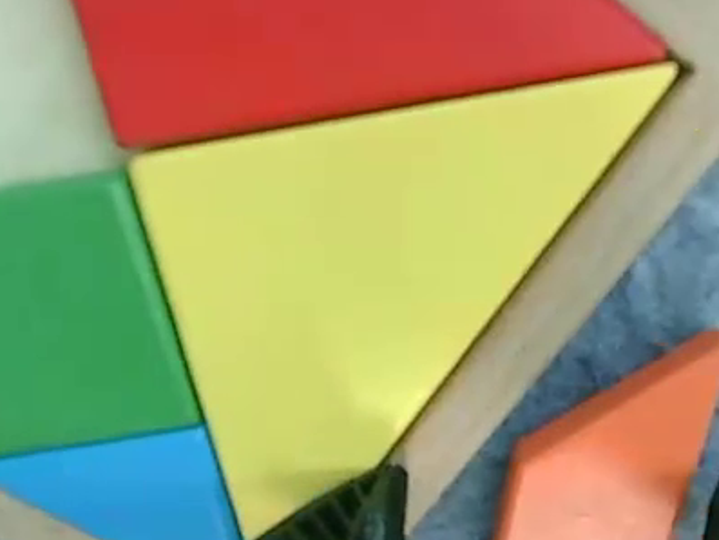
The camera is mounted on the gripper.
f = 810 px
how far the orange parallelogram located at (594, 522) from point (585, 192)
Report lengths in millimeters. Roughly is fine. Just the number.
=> 47
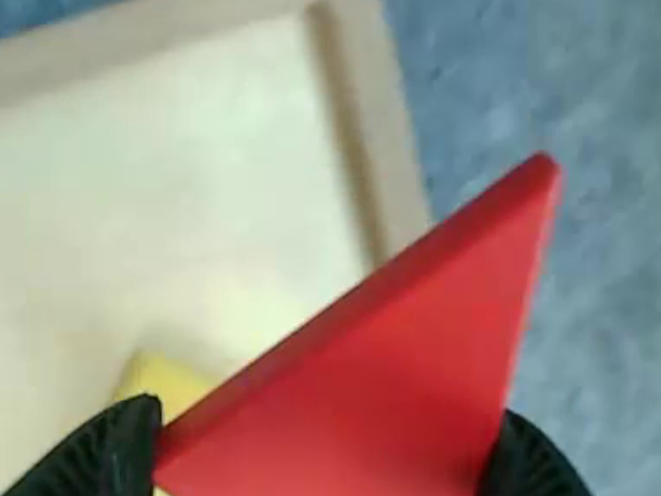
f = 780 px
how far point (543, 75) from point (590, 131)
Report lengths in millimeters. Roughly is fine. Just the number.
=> 17
